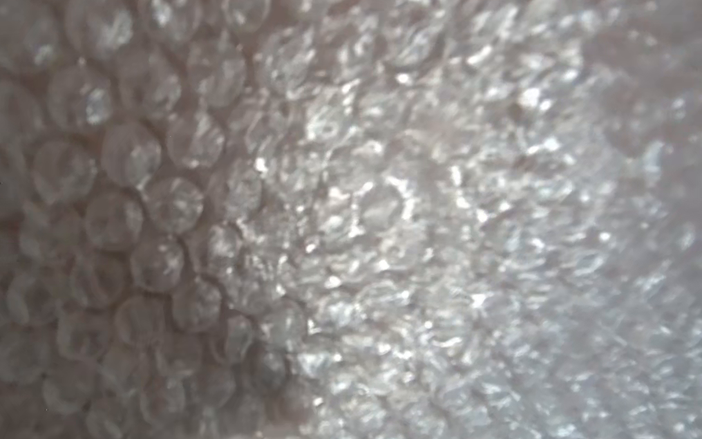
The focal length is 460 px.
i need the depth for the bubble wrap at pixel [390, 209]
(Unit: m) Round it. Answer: 0.09
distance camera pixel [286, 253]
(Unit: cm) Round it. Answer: 9
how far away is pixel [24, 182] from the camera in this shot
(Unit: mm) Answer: 67
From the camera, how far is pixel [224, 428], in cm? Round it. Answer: 10
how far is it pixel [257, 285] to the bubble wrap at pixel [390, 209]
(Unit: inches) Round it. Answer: 1
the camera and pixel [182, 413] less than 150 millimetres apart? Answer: yes
